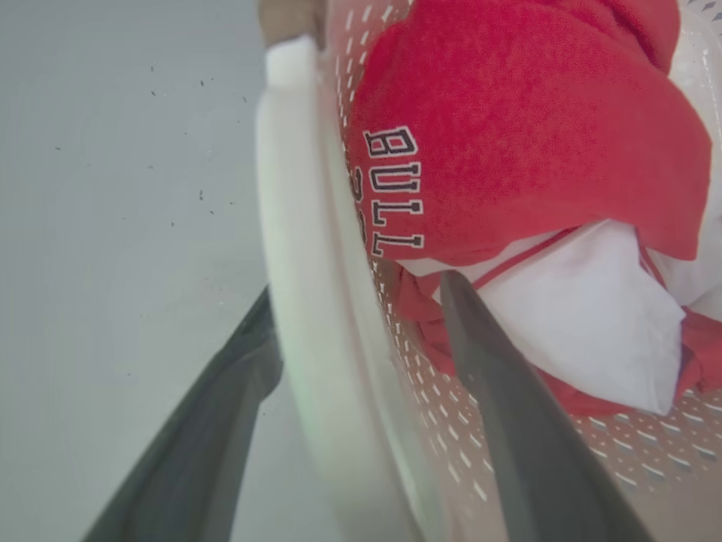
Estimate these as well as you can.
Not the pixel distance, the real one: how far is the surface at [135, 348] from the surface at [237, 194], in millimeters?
114 millimeters

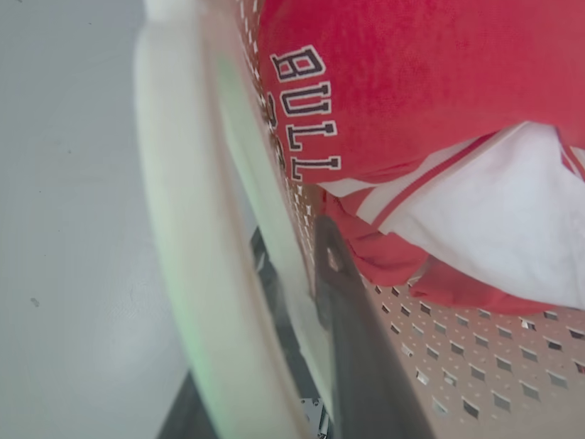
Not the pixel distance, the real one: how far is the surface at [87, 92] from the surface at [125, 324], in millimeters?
294 millimeters

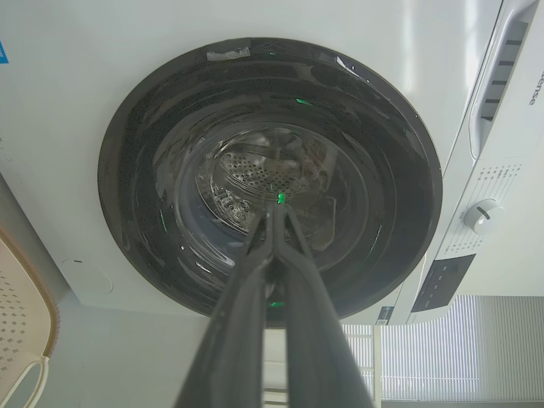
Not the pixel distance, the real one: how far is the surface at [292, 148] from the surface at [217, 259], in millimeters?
247 millimeters

